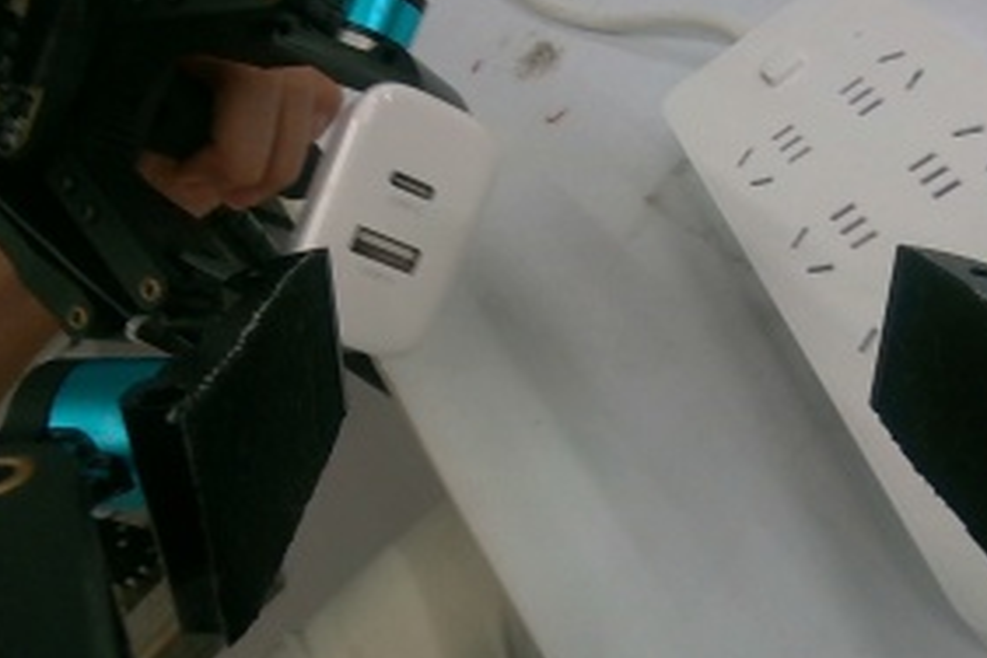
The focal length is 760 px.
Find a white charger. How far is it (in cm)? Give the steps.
Position in the image: (404, 180)
Edge pixels: (310, 190), (460, 249)
Span in the image = √((460 − 310)² + (249 − 190)²) = 161 px
Physical span ≈ 2.8 cm
Distance from the camera = focal length × physical span ÷ span in the image = 760 × 2.8 ÷ 161 = 13.2 cm
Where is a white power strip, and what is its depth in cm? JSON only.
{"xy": [866, 148], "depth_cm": 23.1}
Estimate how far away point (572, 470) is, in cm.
27.7
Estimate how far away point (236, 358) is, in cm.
7.9
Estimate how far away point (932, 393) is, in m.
0.099
